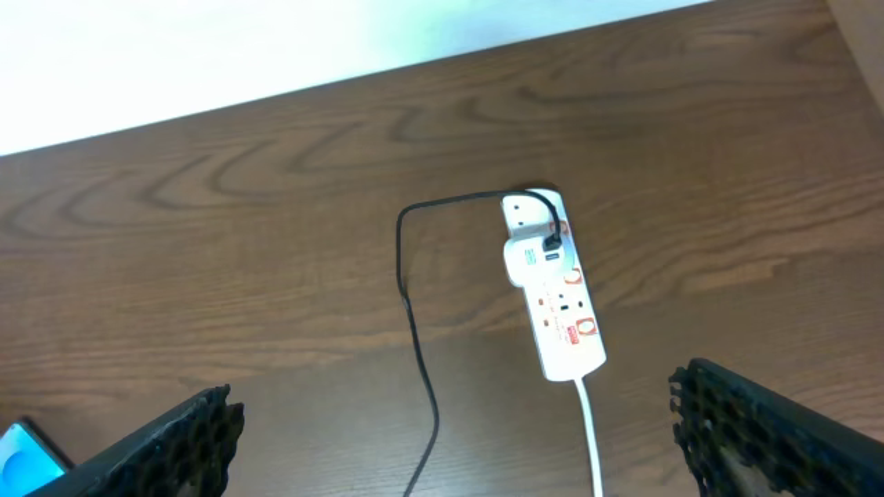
- How far in front of the tool tip does the socket at x=557, y=291 sit along the gripper's pointing direction, ignoring sideways offset?
- 33.7 centimeters.
- Which way should I jog the tool to line it up with the socket at x=557, y=291, left or right?
- Right.
